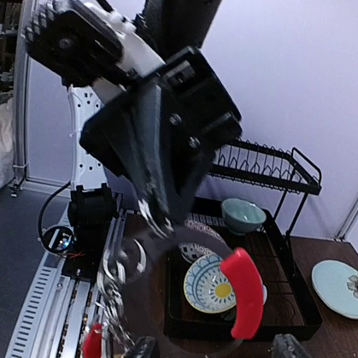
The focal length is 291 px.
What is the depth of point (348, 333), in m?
0.540
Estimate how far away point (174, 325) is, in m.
0.417
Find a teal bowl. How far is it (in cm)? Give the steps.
Pixel: (242, 215)
Edge pixels: (223, 216), (266, 216)
Apparent span = 266 - 223 = 43 px
Real span ≈ 11.3 cm
Distance = focal length · real span / apparent span = 291 · 11.3 / 43 = 76.5 cm
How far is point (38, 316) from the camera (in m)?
0.395
